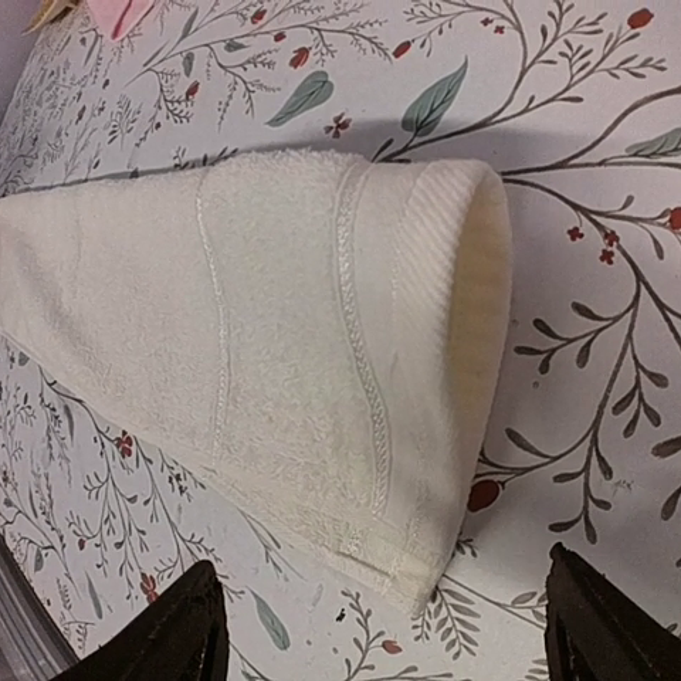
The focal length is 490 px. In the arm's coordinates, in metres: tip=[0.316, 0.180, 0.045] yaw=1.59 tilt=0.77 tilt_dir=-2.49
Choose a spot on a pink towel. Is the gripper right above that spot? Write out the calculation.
Pink towel: at (117, 20)
Where the gripper would land: (448, 546)
Error right in the picture ≈ -0.260 m
Error up in the picture ≈ 0.348 m
Picture right, in the arm's axes = (cos(yaw), sin(yaw)) = (cos(1.59), sin(1.59)) = (-0.019, 1.000)
Picture up, in the arm's axes = (-sin(yaw), cos(yaw)) = (-1.000, -0.019)
Move = error right · picture right + error up · picture up = -0.260 · (-0.019, 1.000) + 0.348 · (-1.000, -0.019) = (-0.343, -0.267) m
Goal = tip + move = (0.316, 0.180) + (-0.343, -0.267) = (-0.027, -0.087) m
Length of the move = √((-0.343)² + (-0.267)²) = 0.435 m
Lined up (within 0.02 m)? 0.435 ≥ 0.02, so no
